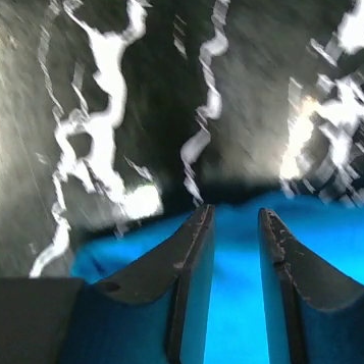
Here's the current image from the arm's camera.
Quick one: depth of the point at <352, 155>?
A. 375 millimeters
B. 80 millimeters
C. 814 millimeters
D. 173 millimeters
D.

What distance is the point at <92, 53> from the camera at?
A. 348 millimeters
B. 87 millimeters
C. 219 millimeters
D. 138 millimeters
D.

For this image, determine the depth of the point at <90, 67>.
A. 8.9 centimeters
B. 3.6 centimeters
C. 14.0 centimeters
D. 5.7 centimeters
C.

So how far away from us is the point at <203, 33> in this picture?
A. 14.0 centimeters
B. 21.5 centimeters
A.

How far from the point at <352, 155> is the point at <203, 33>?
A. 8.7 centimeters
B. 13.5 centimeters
A.

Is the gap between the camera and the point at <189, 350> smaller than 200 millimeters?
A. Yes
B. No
A.

